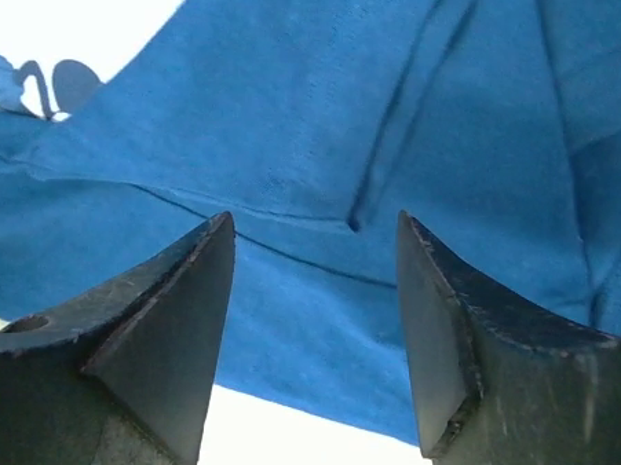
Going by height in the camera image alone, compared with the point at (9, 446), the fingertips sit higher.
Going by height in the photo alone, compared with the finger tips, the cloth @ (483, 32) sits higher.
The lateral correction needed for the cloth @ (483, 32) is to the right.
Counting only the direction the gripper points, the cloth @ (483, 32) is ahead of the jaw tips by 4.9 centimetres.
